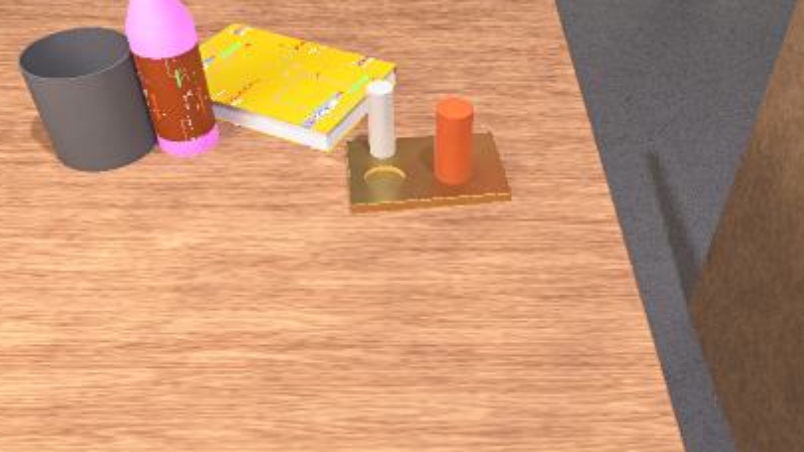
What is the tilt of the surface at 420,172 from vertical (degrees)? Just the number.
90
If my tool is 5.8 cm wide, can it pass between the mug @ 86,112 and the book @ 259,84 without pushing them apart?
No
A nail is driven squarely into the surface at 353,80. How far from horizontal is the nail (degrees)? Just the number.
90
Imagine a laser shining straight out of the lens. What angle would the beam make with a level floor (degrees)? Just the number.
42
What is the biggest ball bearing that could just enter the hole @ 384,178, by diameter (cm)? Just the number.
3.5
